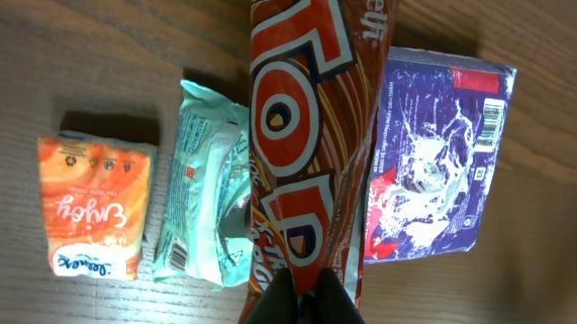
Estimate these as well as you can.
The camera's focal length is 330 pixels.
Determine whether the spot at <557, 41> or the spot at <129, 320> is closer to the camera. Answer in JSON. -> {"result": "spot at <129, 320>"}
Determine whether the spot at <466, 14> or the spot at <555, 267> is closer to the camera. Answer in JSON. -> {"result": "spot at <466, 14>"}
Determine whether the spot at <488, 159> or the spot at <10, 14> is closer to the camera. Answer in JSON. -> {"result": "spot at <10, 14>"}
